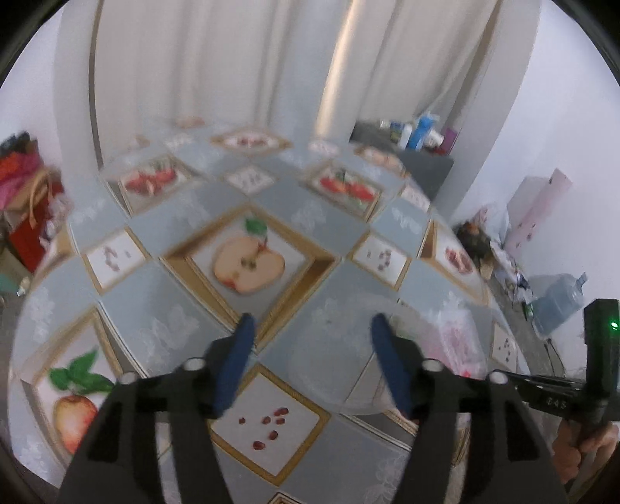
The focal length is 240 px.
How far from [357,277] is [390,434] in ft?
0.503

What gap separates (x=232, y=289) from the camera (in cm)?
19.8

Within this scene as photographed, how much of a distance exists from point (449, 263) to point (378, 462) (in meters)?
0.265

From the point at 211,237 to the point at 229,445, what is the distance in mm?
192

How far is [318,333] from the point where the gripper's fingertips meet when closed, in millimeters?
63

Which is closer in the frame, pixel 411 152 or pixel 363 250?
pixel 363 250

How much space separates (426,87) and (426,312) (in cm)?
137.5

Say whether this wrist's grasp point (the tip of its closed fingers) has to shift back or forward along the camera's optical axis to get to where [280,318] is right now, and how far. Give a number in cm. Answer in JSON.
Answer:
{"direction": "forward", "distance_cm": 6.1}

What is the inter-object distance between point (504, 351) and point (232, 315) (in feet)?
1.031

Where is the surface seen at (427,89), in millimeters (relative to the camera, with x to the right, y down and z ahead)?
(670, -980, 970)

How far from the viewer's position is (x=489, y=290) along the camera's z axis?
0.279 meters

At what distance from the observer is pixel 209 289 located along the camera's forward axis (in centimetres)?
19.3

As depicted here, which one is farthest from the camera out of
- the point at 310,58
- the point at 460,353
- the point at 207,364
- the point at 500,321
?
the point at 310,58

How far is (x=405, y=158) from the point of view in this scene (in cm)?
90.0

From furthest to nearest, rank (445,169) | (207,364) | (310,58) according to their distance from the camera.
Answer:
(445,169), (310,58), (207,364)

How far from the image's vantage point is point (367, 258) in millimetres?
261

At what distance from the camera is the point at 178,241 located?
0.714 feet

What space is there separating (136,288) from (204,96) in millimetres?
1041

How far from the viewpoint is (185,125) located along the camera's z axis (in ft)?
1.440

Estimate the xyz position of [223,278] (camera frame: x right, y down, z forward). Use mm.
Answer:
(-76, 15, 202)

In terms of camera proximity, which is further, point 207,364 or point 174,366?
point 174,366

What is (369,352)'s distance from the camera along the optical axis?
0.186 metres

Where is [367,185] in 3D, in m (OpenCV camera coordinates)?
(0.097, -0.129, 0.379)

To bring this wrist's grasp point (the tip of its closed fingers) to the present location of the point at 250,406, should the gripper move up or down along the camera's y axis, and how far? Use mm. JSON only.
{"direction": "down", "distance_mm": 64}

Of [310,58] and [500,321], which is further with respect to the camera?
[310,58]

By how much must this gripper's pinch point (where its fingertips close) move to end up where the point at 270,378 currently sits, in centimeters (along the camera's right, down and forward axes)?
(-2.8, 4.9, 2.5)

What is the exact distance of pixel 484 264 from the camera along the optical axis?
3.671 feet
